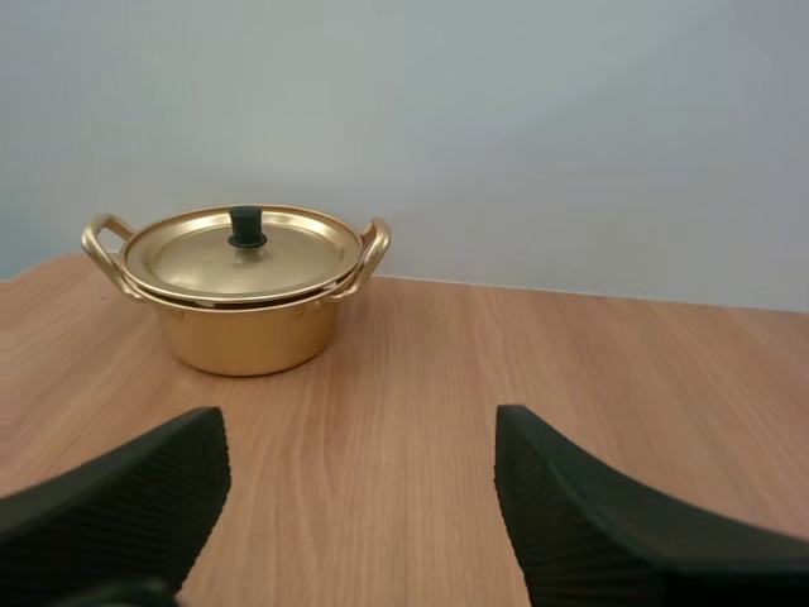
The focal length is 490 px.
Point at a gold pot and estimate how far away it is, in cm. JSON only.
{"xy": [245, 285], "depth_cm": 31.8}
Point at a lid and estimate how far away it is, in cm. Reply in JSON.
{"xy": [225, 253], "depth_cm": 35.2}
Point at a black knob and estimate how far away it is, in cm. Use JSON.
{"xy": [245, 218], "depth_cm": 35.1}
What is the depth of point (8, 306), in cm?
40.2
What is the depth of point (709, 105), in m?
0.413
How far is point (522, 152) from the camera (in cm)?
43.9
